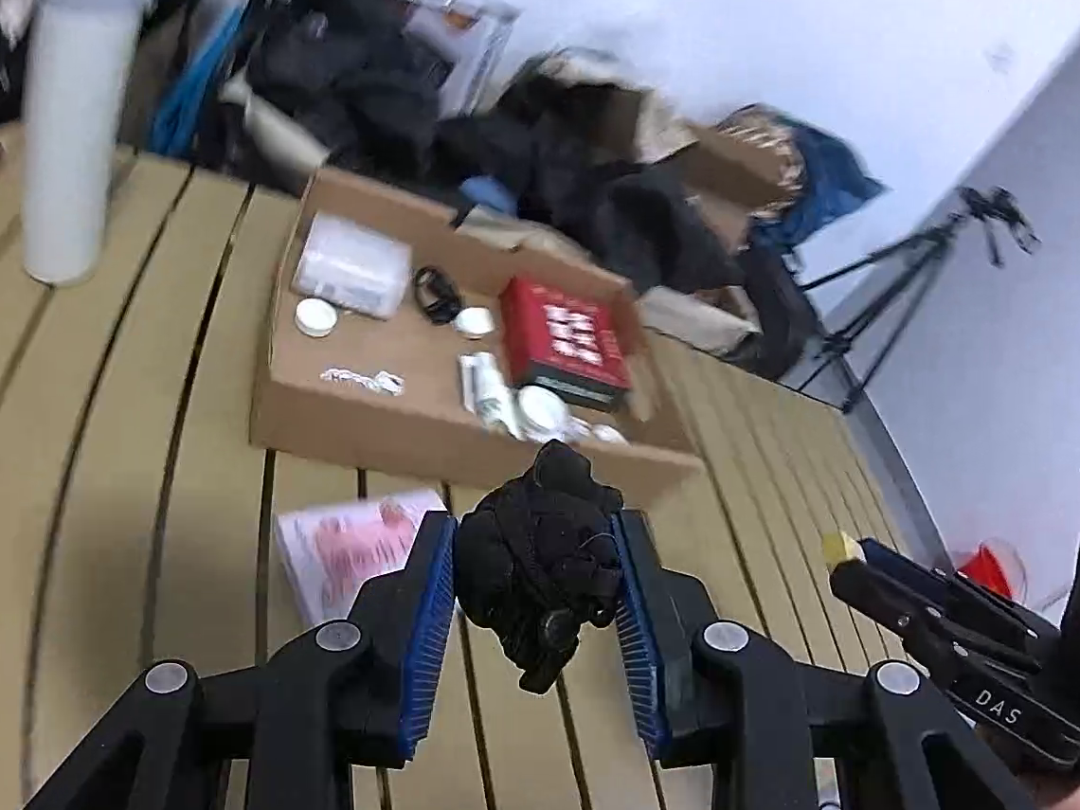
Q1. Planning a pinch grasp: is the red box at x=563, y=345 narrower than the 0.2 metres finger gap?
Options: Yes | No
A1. Yes

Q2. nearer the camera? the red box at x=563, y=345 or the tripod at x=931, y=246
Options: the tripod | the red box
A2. the red box

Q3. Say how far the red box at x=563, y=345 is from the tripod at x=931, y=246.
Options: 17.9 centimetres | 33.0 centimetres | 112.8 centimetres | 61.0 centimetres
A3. 112.8 centimetres

